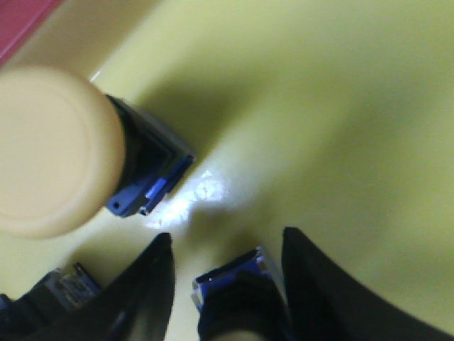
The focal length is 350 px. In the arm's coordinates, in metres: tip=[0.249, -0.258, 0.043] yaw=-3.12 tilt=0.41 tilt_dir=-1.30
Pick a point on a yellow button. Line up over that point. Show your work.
Yellow button: pixel (231, 302)
Where the gripper would land: (240, 241)
Gap right in the picture ≈ 0.000 m
Gap up in the picture ≈ -0.012 m
Picture right, in the arm's axes = (cos(yaw), sin(yaw)) = (cos(-3.12), sin(-3.12)) = (-1.000, -0.022)
Picture up, in the arm's axes = (-sin(yaw), cos(yaw)) = (0.022, -1.000)
Move = gap right × picture right + gap up × picture up = 0.000 × (-1.000, -0.022) + (-0.012) × (0.022, -1.000) = (0.000, 0.012) m
Target = tip + move = (0.249, -0.258) + (0.000, 0.012) = (0.249, -0.246) m
Distance to move = √(0.000² + 0.012²) = 0.012 m
Lined up before the move (within 0.02 m)? 0.012 < 0.02, so yes
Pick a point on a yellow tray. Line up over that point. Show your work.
Yellow tray: pixel (340, 106)
Where the gripper would land: (240, 241)
Gap right in the picture ≈ 0.042 m
Gap up in the picture ≈ 0.054 m
Picture right, in the arm's axes = (cos(yaw), sin(yaw)) = (cos(-3.12), sin(-3.12)) = (-1.000, -0.022)
Picture up, in the arm's axes = (-sin(yaw), cos(yaw)) = (0.022, -1.000)
Move = gap right × picture right + gap up × picture up = 0.042 × (-1.000, -0.022) + 0.054 × (0.022, -1.000) = (-0.041, -0.055) m
Target = tip + move = (0.249, -0.258) + (-0.041, -0.055) = (0.208, -0.313) m
Distance to move = √((-0.041)² + (-0.055)²) = 0.069 m
Lined up before the move (within 0.02 m)? 0.069 ≥ 0.02, so no
